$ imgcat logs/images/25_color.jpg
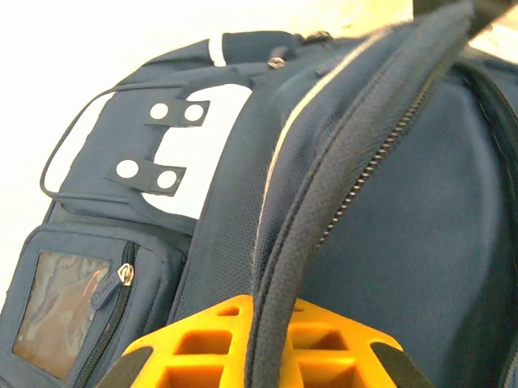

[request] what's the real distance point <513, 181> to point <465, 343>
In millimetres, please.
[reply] My estimate is 81 millimetres.
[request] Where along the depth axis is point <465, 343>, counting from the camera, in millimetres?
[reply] About 143 millimetres from the camera.
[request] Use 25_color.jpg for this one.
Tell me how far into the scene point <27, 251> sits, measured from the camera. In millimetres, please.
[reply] Roughly 268 millimetres.
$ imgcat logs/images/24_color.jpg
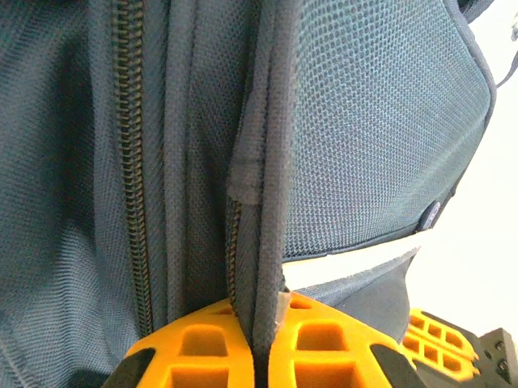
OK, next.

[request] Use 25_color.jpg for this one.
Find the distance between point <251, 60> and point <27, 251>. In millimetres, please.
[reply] It comes to 251 millimetres.
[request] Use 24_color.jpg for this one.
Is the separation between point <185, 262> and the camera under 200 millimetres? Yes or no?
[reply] yes
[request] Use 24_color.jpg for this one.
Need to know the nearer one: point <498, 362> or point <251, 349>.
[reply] Point <251, 349> is in front.
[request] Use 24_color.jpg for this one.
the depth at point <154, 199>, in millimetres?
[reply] The camera is 79 millimetres from point <154, 199>.
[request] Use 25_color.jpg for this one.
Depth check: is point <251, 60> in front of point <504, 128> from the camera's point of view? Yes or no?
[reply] no
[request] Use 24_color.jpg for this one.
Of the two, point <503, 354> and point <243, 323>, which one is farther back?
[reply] Point <503, 354> sits farther back.
